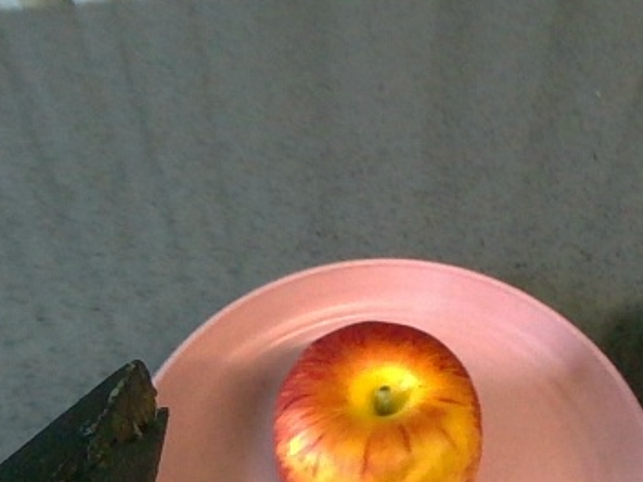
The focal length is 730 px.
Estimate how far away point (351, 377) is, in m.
0.234
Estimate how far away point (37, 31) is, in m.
0.504
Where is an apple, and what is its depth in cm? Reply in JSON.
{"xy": [375, 422], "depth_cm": 22.2}
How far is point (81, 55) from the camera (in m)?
0.484
